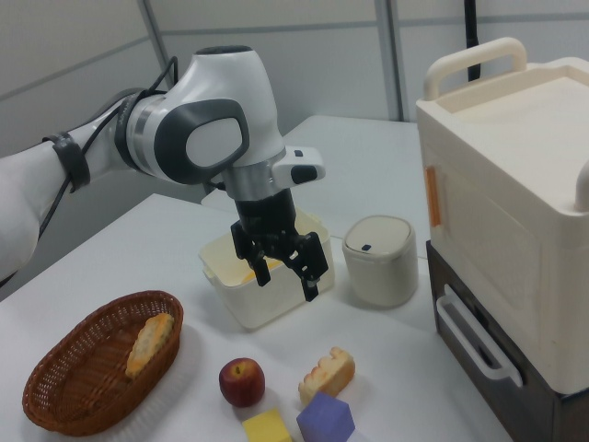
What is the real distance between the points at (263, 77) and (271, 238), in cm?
21.5
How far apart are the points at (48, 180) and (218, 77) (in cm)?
21.5
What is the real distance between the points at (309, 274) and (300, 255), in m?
0.037
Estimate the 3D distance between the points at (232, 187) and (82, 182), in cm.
17.4
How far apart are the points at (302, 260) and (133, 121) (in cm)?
28.2
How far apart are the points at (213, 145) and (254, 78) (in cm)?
9.5
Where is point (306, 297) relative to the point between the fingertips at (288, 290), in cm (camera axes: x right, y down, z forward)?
2.6, 0.5, -3.9
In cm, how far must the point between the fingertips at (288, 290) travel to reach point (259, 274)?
4.9
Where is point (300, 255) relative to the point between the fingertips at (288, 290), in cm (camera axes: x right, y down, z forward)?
1.7, -5.3, -4.6
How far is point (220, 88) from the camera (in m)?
0.612
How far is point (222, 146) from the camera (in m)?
0.606
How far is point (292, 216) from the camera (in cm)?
72.9
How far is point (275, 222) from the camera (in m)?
0.712
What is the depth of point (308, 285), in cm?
75.6
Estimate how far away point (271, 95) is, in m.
0.662
